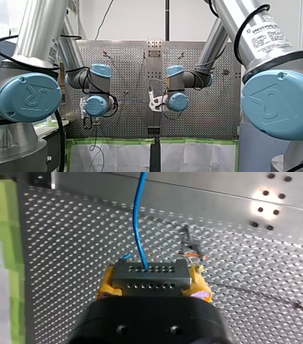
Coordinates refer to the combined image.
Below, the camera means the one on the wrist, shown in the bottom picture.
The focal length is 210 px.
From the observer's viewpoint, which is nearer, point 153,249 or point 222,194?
point 222,194

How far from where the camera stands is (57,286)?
54.2cm

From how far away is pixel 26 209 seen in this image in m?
0.47

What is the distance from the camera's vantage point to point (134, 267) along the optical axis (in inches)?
4.97

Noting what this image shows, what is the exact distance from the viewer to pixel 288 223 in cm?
42.0

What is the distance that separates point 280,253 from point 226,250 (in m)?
0.11

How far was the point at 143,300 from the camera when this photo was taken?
0.09 metres

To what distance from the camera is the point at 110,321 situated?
0.08 m

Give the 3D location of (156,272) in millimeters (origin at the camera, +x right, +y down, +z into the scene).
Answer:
(3, 7, 122)

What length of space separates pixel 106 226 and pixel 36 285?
254mm

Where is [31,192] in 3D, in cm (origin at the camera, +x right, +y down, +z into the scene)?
(-25.4, -14.4, 45.6)

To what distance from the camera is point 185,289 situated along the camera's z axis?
0.393 ft

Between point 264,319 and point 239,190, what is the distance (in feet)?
0.99

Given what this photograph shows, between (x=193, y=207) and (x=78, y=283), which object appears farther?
(x=78, y=283)

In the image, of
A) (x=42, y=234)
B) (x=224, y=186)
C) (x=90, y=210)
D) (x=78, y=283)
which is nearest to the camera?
(x=224, y=186)

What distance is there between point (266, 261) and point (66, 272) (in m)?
0.46

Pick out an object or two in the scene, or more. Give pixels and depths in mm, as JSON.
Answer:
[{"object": "connector", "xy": [150, 276], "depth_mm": 119}]

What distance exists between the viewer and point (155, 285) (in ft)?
0.39
